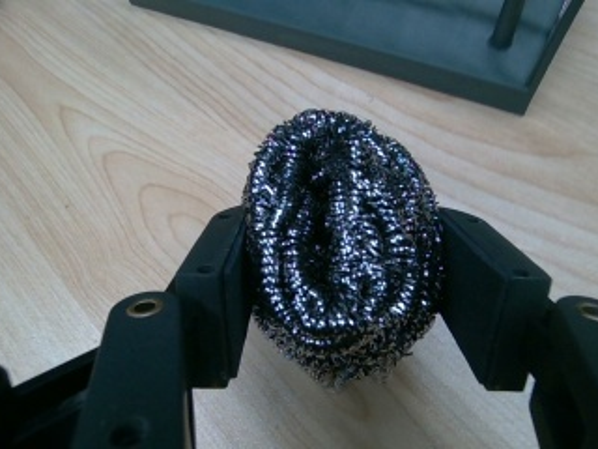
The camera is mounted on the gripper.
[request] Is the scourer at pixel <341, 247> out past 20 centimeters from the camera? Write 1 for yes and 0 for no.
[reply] 0
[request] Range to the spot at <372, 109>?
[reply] 17.9 centimeters
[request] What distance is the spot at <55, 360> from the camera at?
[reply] 14.2 centimeters
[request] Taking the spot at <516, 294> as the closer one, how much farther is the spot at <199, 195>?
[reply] 9.8 centimeters
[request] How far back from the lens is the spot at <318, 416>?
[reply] 12.2 centimeters
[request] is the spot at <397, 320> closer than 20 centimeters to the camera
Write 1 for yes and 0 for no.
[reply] 1
